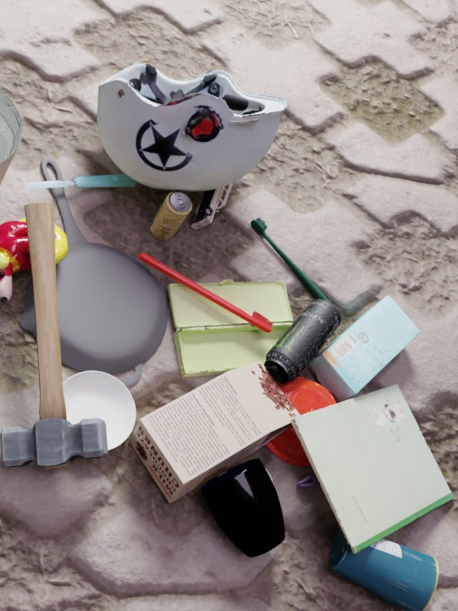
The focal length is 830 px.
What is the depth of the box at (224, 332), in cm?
116.7
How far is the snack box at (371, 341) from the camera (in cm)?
121.7
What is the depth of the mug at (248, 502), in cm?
103.7
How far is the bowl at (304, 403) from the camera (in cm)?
113.3
